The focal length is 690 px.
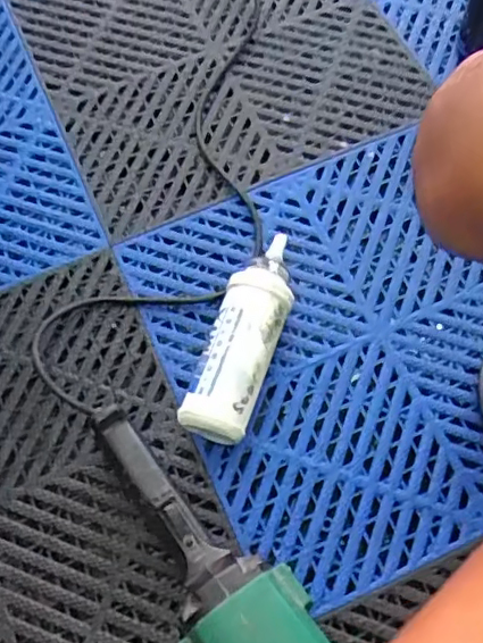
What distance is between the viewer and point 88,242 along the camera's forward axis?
0.71 meters

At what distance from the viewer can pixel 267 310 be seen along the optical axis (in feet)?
1.97

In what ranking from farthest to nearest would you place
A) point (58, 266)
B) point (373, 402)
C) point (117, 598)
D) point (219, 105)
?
point (219, 105) → point (58, 266) → point (373, 402) → point (117, 598)

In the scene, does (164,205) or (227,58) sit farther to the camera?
(227,58)

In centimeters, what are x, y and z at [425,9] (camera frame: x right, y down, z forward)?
(21.8, -36.9, 83.2)

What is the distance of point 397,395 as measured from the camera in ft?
2.05

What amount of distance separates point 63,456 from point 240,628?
0.23m

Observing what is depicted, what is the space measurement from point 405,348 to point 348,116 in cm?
27.7

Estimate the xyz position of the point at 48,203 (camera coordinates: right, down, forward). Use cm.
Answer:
(-20.3, -12.3, 73.2)

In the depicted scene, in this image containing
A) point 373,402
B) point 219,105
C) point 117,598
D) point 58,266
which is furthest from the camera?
point 219,105

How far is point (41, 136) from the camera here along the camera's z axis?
770 millimetres

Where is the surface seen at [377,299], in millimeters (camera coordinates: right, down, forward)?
(132, -21, 669)

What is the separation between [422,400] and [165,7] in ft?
1.86

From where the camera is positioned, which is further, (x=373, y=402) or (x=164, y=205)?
(x=164, y=205)

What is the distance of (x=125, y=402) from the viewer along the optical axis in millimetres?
636

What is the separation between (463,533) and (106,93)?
23.30 inches

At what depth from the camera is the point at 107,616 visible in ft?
1.84

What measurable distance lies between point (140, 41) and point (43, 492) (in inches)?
20.89

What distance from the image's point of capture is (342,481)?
595 millimetres

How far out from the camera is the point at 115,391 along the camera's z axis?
0.64 m

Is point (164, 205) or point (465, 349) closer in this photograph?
point (465, 349)

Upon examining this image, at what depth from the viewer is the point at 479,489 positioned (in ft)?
1.93

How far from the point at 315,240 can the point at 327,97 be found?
0.610 ft
